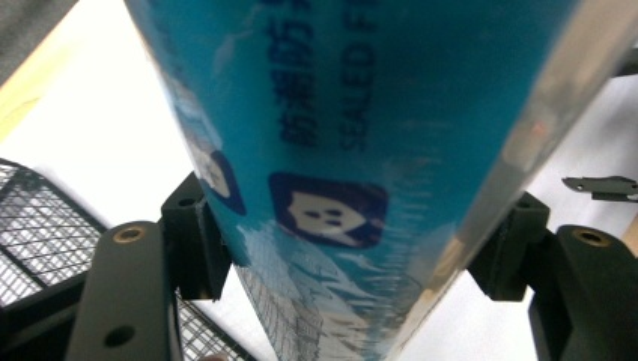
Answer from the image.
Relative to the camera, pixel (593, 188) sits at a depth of 22.5 cm.
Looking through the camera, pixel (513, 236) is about 7.8 cm away.
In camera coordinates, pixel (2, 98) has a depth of 31.2 cm.
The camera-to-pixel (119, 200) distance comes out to 29.4 cm.
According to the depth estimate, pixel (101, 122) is 30.4 cm from the camera.
